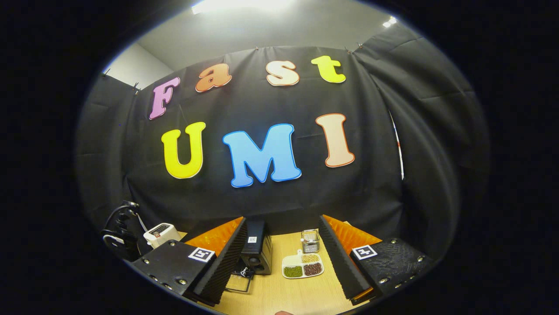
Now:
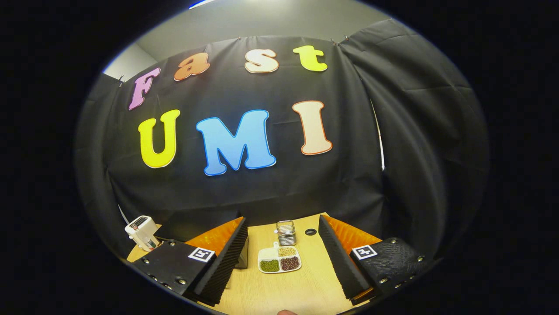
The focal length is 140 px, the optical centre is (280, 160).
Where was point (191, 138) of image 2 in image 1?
[218, 150]
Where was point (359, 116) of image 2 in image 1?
[378, 127]
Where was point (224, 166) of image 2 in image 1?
[251, 178]
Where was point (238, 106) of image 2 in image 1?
[262, 119]
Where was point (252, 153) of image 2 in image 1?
[278, 166]
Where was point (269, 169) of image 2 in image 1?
[294, 182]
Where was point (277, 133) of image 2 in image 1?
[302, 146]
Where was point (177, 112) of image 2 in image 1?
[202, 124]
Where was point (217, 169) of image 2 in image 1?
[244, 181]
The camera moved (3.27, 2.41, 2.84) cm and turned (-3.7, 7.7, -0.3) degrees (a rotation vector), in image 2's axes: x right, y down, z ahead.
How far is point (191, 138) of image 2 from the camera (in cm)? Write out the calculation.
Same point in image 1: (218, 150)
Lens distortion: too large to triangulate
Depth by eye ≈ 56.4 cm
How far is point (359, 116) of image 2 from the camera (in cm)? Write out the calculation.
Same point in image 1: (378, 127)
Lens distortion: too large to triangulate
Depth by eye ≈ 69.5 cm
